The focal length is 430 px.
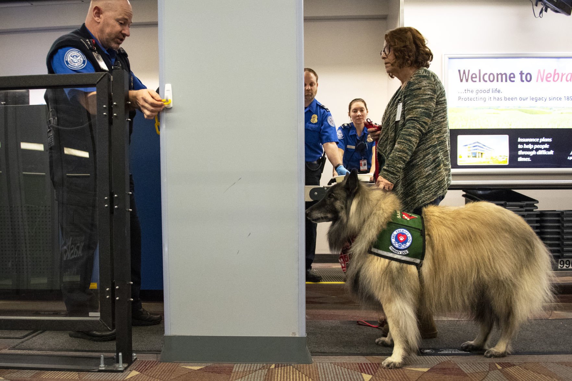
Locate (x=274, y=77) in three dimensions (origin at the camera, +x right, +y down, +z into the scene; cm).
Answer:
(-5, -54, 204)

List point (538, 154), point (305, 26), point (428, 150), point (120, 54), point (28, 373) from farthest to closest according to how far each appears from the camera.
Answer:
point (305, 26), point (538, 154), point (120, 54), point (428, 150), point (28, 373)

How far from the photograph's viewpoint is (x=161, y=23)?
6.68ft

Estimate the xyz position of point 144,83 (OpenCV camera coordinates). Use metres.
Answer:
(-1.99, -1.50, 5.96)

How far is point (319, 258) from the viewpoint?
222 inches

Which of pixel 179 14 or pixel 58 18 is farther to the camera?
pixel 58 18

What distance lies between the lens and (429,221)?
2.23 m

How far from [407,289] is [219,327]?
0.94 metres

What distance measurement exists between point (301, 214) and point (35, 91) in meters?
1.46

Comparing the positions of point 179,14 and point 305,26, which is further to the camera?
point 305,26

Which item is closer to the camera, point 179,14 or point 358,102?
point 179,14

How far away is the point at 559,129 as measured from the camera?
4195 millimetres

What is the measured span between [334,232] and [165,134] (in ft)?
3.32

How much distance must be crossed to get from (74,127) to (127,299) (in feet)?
3.01

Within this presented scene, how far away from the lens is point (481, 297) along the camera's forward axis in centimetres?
222

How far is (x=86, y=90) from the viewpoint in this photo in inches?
82.4

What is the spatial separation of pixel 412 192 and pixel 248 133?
976 mm

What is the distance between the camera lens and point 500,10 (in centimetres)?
429

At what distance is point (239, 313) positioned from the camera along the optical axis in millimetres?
2072

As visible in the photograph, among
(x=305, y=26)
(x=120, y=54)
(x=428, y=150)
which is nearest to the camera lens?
(x=428, y=150)

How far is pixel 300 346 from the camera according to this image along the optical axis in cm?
206

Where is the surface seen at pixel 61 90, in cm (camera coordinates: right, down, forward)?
(-112, -50, 213)

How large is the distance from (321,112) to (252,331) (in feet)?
8.27
